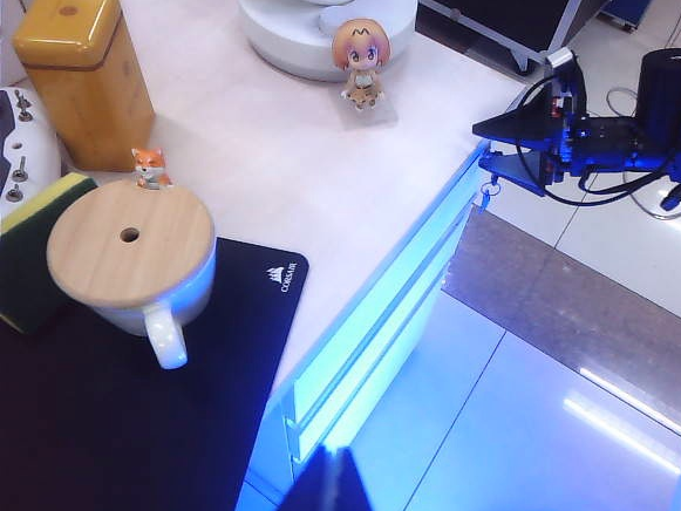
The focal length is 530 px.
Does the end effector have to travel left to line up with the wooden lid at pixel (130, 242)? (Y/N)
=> Y
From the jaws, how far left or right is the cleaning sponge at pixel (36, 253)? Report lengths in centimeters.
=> Left by 24 cm
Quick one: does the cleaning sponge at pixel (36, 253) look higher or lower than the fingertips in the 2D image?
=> Higher
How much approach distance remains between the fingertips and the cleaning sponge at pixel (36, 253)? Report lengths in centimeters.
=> 26 cm
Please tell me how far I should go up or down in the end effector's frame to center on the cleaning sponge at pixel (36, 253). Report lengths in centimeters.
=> Down by 11 cm
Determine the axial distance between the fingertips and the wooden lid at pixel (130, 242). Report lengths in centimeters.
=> 25 cm
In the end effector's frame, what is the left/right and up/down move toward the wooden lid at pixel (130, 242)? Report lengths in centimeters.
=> Left by 17 cm / down by 10 cm
